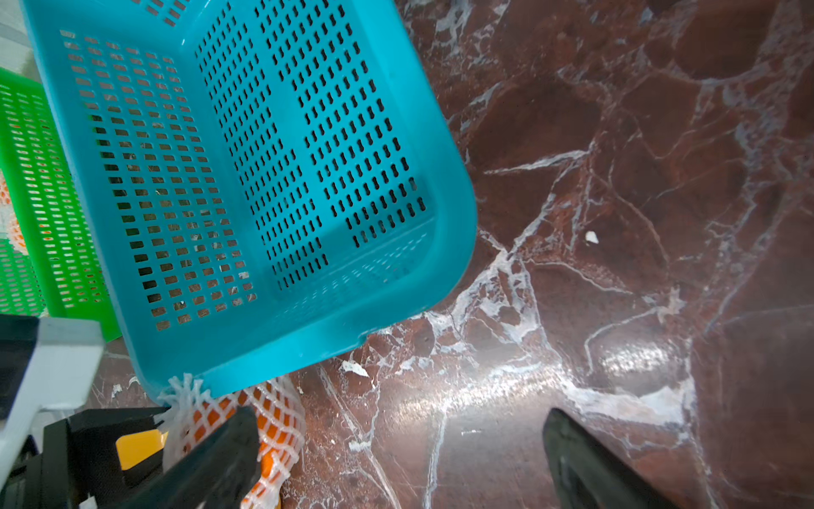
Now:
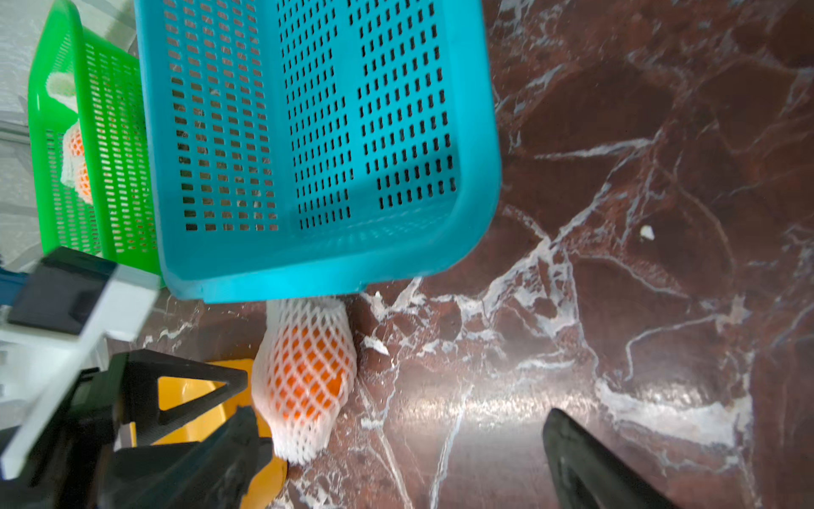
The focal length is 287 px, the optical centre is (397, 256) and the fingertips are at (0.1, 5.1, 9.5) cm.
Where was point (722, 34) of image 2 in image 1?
[636, 50]
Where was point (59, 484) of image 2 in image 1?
out of view
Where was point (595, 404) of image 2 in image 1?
[563, 400]
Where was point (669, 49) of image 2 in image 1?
[592, 65]
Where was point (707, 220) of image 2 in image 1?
[641, 222]
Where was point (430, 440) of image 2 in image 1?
[417, 454]
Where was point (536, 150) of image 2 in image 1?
[484, 166]
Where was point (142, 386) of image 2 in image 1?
[96, 454]
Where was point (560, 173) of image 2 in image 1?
[509, 186]
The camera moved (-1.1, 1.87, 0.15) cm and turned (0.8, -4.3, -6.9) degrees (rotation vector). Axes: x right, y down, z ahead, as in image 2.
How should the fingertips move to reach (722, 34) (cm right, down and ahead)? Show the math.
Same point in image 1: (636, 50)
Lens distortion: small
Without the rotation = (636, 50) rotated by (-0.8, 4.3, 6.9) degrees = (697, 75)
Shift in y = 75 - 34 = 41 px
Pixels from centre = 75 - 256 = -181 px
Depth = (focal length * move down - pixels from centre * move ahead) / shift = (287 * 1.87 - (-181) * 0.15) / 41 = (536.69 - (-27.15)) / 41 = 563.84 / 41 = 13.8 cm
Right of the camera ~ 15.7 cm
Down from the camera ~ -9.9 cm
Offset = (right, down, depth) - fingertips = (15.7, -9.9, 13.8) - (0.1, 5.1, 9.5) = (15.6, -15.0, 4.3) cm
Between the fingers? no
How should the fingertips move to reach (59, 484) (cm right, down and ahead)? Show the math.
Same point in image 1: out of view, so can't triangulate
Depth ~ 13.0 cm
Right of the camera ~ -15.4 cm
Down from the camera ~ 9.7 cm
Offset = (right, down, depth) - fingertips = (-15.4, 9.7, 13.0) - (0.1, 5.1, 9.5) = (-15.5, 4.6, 3.5) cm
Between the fingers? no
